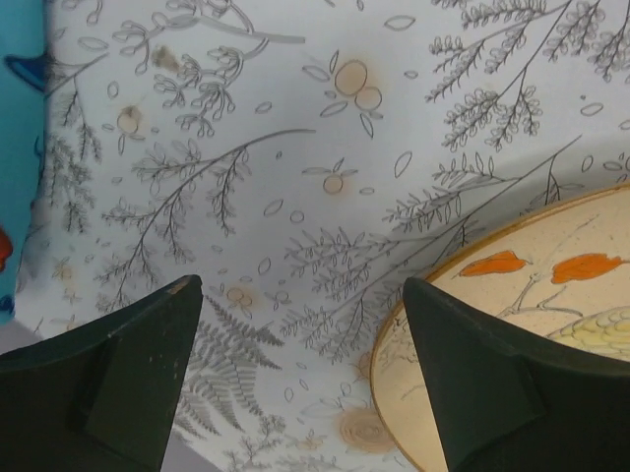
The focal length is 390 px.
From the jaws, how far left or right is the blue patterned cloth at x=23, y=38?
Left: 0.100 m.

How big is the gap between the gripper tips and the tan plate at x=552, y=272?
0.104 m.

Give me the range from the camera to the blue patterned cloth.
0.136 m.

